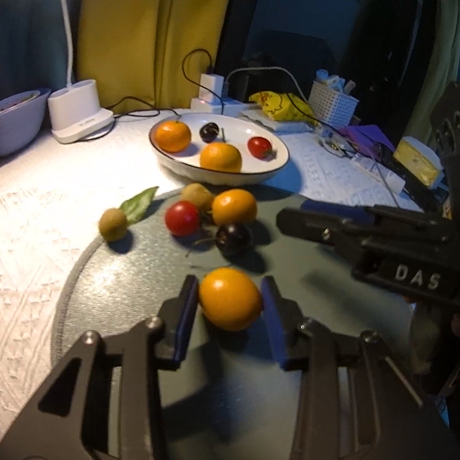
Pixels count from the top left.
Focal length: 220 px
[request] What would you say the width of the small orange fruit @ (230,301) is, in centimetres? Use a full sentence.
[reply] From the image, the width of the small orange fruit @ (230,301) is estimated at 3.6 cm.
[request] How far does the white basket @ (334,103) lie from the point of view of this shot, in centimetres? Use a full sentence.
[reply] The range from the camera to the white basket @ (334,103) is 39.8 cm.
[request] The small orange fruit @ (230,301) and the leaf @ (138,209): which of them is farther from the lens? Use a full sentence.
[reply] Ranking the small orange fruit @ (230,301) and the leaf @ (138,209) by depth, the farther comes out as the leaf.
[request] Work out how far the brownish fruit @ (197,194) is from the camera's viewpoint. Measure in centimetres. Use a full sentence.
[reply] The camera is separated from the brownish fruit @ (197,194) by 17.2 cm.
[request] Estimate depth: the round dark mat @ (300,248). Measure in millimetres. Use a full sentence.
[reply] The range from the camera to the round dark mat @ (300,248) is 185 mm.
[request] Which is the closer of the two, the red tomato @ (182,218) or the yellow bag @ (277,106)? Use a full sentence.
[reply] Comparing the red tomato @ (182,218) and the yellow bag @ (277,106), the smaller distance from the camera belongs to the red tomato.
